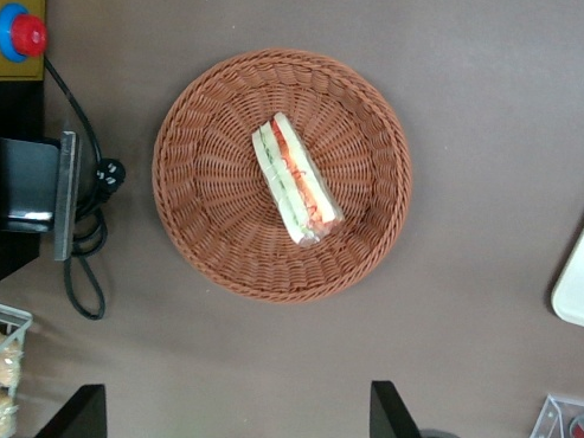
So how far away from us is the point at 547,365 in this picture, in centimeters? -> around 62.2 cm
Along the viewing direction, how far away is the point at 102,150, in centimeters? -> around 57.6 cm
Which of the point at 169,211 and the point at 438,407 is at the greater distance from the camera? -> the point at 438,407
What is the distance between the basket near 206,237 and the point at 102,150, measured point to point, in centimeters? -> around 17.0 cm
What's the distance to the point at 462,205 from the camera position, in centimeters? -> around 56.6 cm
